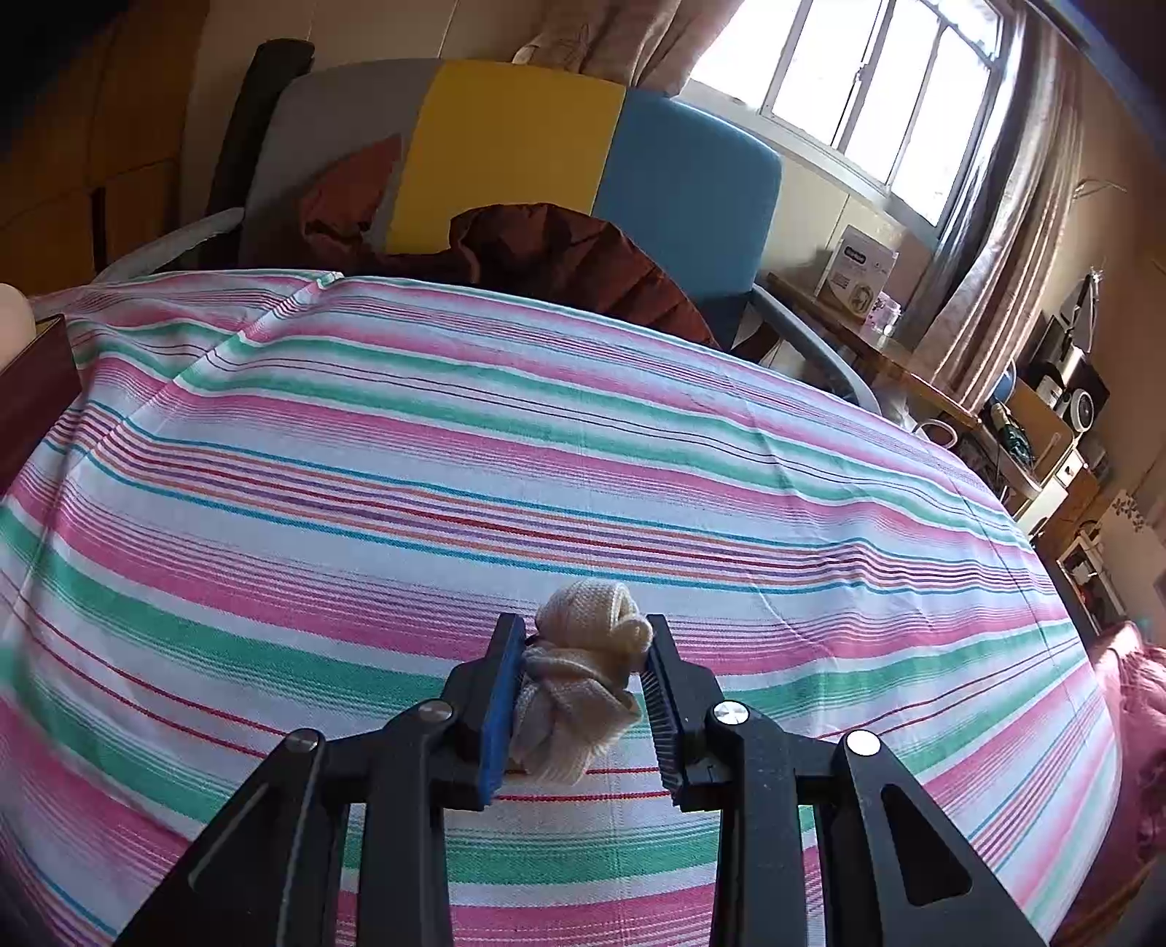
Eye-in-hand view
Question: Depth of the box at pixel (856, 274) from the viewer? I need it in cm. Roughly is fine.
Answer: 85 cm

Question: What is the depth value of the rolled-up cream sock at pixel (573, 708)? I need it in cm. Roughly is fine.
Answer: 10 cm

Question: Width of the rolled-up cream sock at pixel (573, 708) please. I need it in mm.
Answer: 24 mm

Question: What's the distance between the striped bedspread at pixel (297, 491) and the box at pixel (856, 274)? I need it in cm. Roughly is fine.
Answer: 122 cm

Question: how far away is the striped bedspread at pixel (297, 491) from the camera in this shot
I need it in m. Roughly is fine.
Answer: 0.14 m

